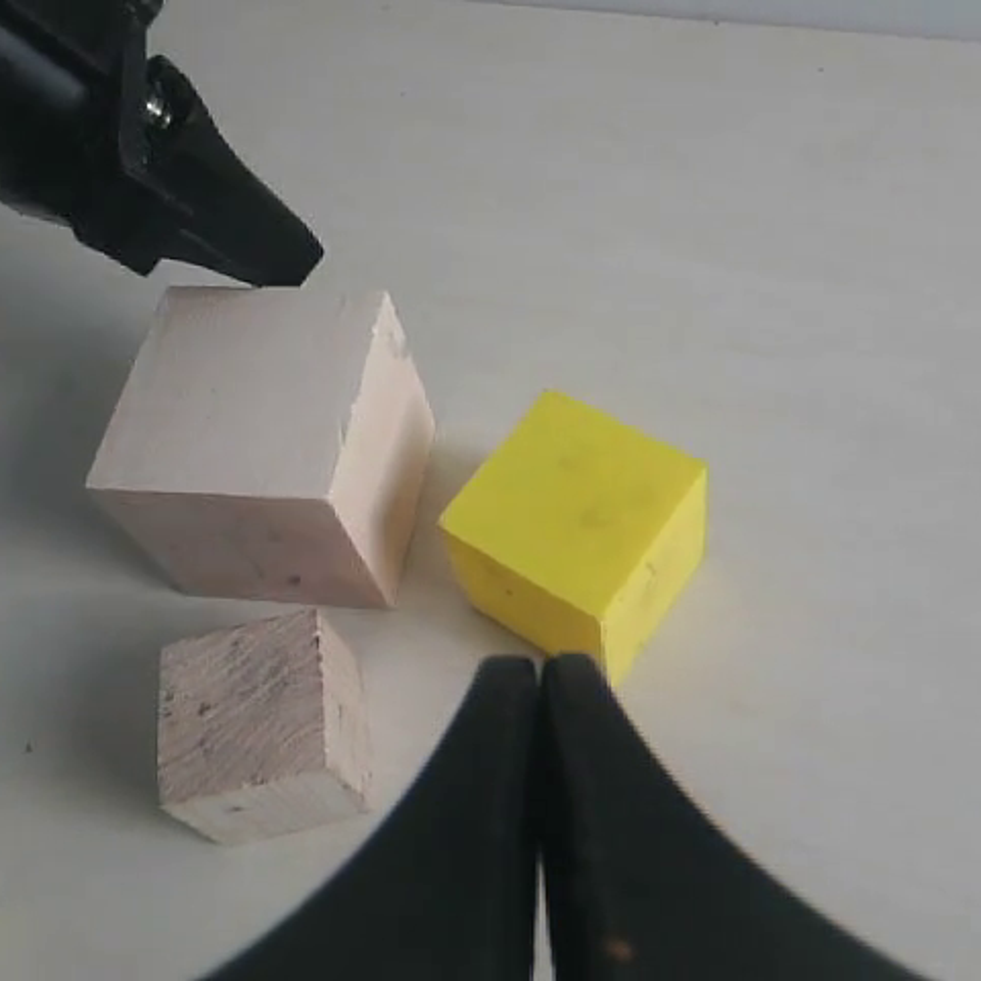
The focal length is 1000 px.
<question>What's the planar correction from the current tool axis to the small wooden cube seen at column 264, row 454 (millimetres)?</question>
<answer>You'd move 77 mm to the left and 33 mm down.</answer>
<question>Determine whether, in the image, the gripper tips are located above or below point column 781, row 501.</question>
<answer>The gripper tips appear below point column 781, row 501 in the image.</answer>
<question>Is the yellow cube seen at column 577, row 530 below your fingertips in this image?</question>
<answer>No.</answer>
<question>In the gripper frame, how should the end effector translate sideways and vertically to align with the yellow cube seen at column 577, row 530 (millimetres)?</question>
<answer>Aligning the claw with the yellow cube seen at column 577, row 530 in gripper coordinates takes 16 mm to the right and 53 mm down.</answer>
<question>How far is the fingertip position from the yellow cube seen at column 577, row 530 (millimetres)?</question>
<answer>It measures 180 mm.</answer>
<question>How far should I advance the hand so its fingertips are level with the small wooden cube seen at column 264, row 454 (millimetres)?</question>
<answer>182 mm from the fingertips.</answer>
